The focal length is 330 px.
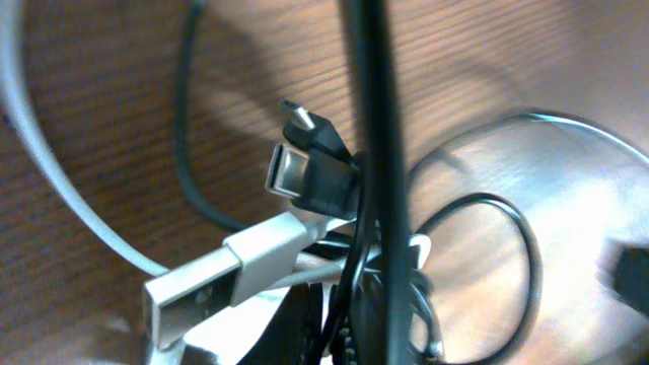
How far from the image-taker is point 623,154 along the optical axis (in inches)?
8.31

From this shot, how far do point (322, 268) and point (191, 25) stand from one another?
0.259 ft

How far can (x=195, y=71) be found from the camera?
89 mm

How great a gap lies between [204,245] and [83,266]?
30 millimetres

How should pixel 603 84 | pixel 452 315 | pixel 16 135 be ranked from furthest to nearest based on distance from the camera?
1. pixel 603 84
2. pixel 452 315
3. pixel 16 135

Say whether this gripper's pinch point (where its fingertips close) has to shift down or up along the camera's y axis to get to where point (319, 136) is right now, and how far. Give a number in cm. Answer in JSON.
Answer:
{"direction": "up", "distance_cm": 4.7}

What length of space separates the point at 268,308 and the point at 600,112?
8.42 inches

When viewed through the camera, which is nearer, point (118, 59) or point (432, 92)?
point (118, 59)

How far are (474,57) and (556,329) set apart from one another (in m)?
0.181

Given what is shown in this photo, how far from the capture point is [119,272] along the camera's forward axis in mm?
88

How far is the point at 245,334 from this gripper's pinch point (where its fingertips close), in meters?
0.033

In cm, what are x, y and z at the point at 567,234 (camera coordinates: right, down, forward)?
(14.3, 3.1, 19.4)

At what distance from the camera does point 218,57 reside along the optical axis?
0.299 feet

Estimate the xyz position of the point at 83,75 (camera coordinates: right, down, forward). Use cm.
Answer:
(-5.8, -2.6, 7.8)

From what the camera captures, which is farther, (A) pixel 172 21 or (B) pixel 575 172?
(B) pixel 575 172

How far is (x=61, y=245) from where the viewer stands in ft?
0.266

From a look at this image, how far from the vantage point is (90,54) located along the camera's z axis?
0.256 feet

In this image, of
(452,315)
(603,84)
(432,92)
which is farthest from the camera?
(603,84)

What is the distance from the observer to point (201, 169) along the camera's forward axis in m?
0.094

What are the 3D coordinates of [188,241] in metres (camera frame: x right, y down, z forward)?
(-0.040, 0.017, 0.095)

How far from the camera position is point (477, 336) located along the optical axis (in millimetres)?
168

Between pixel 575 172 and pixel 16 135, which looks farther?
pixel 575 172

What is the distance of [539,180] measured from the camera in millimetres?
173

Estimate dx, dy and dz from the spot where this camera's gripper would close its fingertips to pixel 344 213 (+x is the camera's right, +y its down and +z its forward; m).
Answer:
(0.006, -0.025, 0.005)

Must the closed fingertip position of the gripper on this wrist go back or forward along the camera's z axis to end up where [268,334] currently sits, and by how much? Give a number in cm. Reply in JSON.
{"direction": "back", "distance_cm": 3.1}

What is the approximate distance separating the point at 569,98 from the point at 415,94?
0.108 m

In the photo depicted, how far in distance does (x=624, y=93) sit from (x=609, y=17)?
0.050 meters
